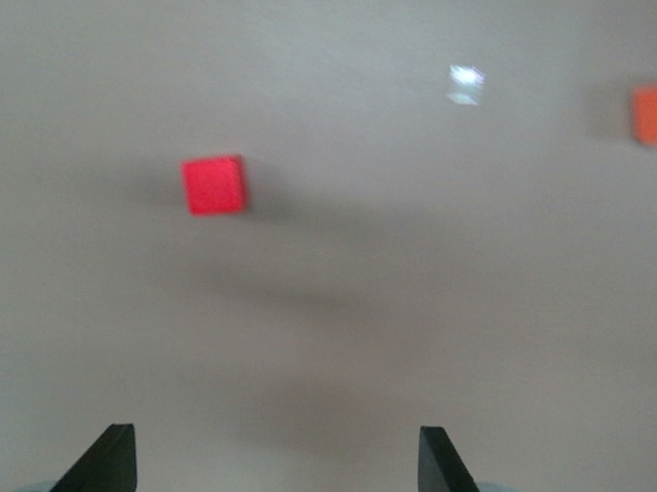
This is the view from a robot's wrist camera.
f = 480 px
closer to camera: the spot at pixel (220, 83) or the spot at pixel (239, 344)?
spot at pixel (220, 83)
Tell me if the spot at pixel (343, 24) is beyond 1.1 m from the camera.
No
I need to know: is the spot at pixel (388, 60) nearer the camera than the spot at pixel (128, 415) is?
Yes
